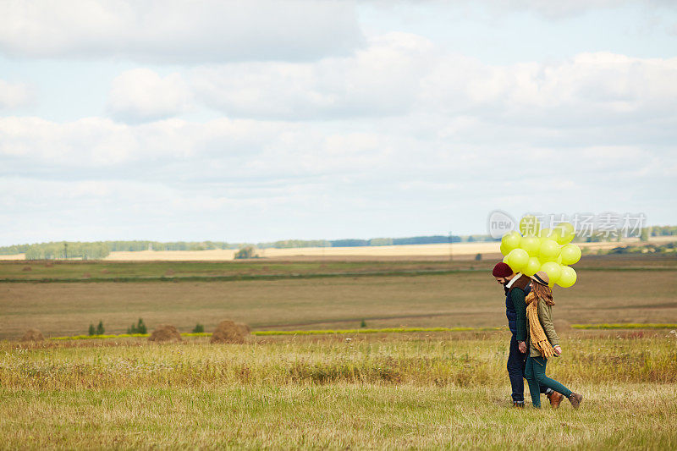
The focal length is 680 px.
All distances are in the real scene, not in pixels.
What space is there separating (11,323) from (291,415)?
5285cm

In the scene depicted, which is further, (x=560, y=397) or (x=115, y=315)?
(x=115, y=315)

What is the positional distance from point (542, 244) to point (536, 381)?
6.67 ft

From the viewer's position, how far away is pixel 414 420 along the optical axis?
29.7 ft

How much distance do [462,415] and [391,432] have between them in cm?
146

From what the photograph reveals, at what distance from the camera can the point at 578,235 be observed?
12031mm

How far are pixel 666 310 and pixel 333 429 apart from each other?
5218 cm

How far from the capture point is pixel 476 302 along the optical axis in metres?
67.6

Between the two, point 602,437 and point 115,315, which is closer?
point 602,437

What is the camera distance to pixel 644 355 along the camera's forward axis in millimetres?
15469

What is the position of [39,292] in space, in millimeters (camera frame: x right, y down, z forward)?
(-34553, 7722, 79062)

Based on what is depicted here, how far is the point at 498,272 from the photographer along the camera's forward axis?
33.3 ft

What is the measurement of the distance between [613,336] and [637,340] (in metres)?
5.99

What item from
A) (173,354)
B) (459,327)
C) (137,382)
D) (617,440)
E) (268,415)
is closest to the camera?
(617,440)

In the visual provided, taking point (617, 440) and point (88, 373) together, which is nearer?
point (617, 440)

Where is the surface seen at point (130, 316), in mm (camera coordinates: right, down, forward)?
(-18903, 8239, 62281)

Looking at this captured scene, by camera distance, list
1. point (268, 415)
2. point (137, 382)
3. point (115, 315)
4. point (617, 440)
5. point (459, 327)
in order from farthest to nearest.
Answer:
point (115, 315) → point (459, 327) → point (137, 382) → point (268, 415) → point (617, 440)

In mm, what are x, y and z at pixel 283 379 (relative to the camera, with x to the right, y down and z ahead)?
(-1094, 3039, 13508)

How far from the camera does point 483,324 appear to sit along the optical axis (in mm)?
45188

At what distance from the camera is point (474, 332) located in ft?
110

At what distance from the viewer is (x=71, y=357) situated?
16.5 metres

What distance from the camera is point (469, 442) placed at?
7879mm

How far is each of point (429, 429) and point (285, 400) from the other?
2878mm
